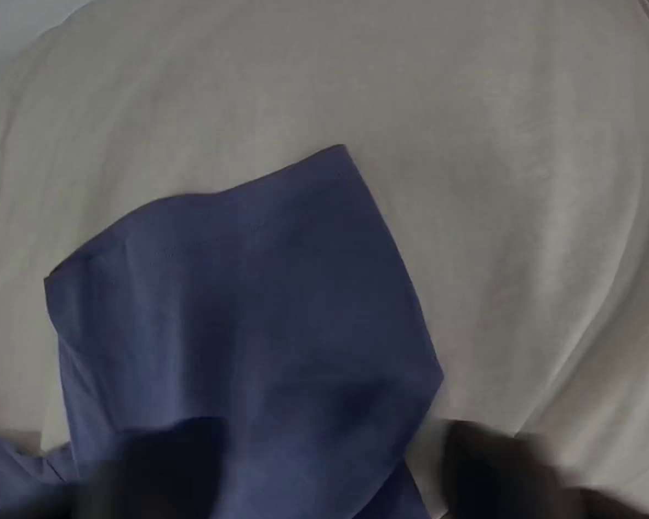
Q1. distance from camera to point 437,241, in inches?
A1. It's roughly 5 inches from the lens.

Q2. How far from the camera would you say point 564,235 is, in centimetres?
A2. I'd estimate 11 centimetres.

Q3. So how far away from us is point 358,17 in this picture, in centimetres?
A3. 17 centimetres from the camera.

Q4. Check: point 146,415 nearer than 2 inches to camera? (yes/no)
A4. no

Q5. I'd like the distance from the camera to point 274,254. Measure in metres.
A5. The camera is 0.12 metres from point 274,254.

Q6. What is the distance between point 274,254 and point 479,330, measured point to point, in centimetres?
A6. That's roughly 8 centimetres.

